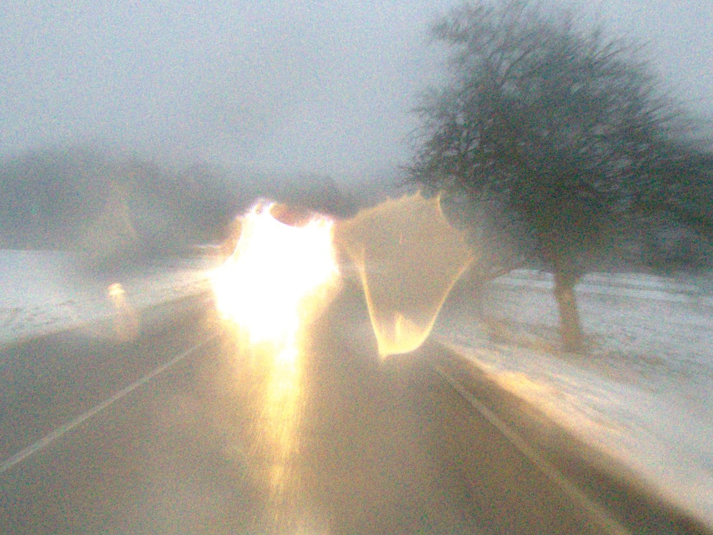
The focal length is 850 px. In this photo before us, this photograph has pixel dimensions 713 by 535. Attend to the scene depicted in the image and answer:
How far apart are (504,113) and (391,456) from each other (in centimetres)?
1335

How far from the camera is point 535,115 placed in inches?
723

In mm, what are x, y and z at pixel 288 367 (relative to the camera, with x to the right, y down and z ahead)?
(-976, 1364, 12160)

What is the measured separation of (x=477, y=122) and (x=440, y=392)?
1191cm

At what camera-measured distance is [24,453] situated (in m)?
6.76

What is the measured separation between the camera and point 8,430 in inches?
306

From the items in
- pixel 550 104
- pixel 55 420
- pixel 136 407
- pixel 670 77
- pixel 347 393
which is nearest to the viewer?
pixel 55 420

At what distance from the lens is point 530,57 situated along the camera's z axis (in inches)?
806

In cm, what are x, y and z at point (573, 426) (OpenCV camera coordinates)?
(203, 142, 806)

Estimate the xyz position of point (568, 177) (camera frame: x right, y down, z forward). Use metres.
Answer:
(4.90, -1.98, 19.76)

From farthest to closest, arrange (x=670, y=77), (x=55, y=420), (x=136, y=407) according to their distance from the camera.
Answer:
(x=670, y=77) → (x=136, y=407) → (x=55, y=420)

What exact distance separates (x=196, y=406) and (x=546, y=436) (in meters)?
3.56

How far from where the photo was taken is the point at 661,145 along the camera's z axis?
1738 centimetres

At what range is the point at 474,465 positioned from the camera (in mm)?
6606

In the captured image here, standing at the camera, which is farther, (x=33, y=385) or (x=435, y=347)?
(x=435, y=347)

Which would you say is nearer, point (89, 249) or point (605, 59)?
point (605, 59)

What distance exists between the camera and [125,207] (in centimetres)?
2691

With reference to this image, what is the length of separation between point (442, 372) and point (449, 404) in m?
2.51

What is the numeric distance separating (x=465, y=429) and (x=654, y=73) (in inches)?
485

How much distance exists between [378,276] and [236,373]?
1632 centimetres

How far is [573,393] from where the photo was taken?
966 cm

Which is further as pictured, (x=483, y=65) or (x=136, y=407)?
(x=483, y=65)

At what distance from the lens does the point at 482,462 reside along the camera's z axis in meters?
6.61
